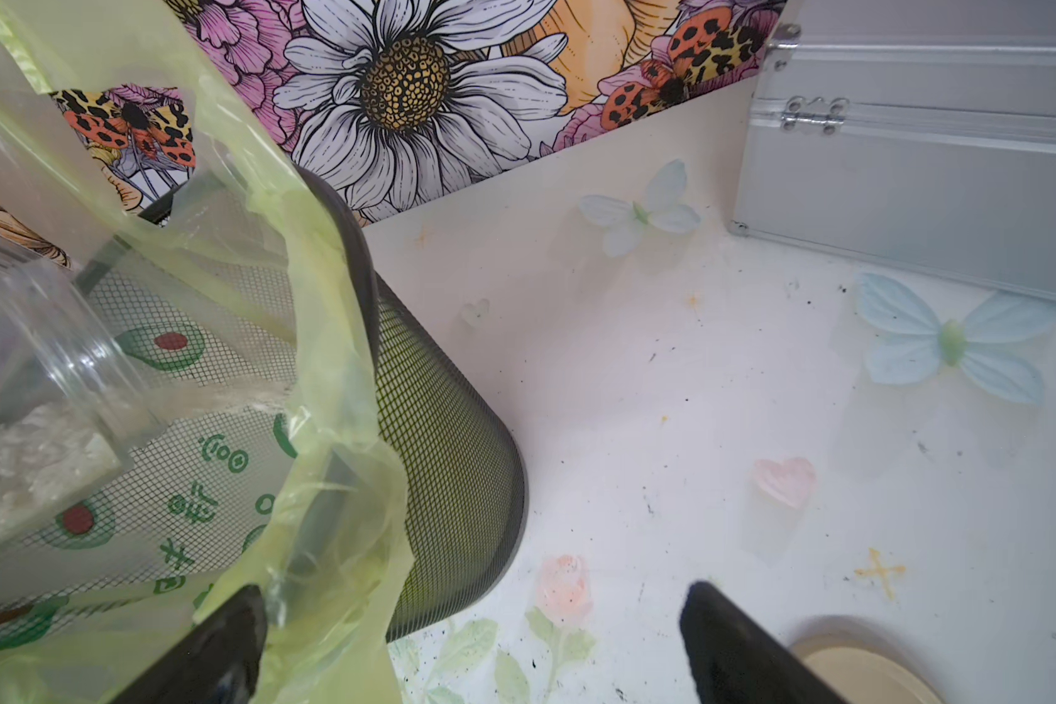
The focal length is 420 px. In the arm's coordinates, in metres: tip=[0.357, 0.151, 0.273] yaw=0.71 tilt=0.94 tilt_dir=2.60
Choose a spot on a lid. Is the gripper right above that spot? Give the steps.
Lid: at (951, 38)
Where the gripper would land: (615, 572)
Error right in the image ≈ 0.203 m
Error up in the image ≈ 0.229 m
Image right, in the arm's axes = (cos(yaw), sin(yaw)) = (cos(0.71), sin(0.71)) = (0.758, 0.652)
Image up, in the arm's axes = (-sin(yaw), cos(yaw)) = (-0.652, 0.758)
Move = error right · image right + error up · image up = 0.203 · (0.758, 0.652) + 0.229 · (-0.652, 0.758) = (0.005, 0.306) m
Goal = tip + move = (0.357, 0.151) + (0.005, 0.306) = (0.362, 0.457) m
Length of the move = √(0.005² + 0.306²) = 0.306 m
Lined up (within 0.02 m)? 0.306 ≥ 0.02, so no
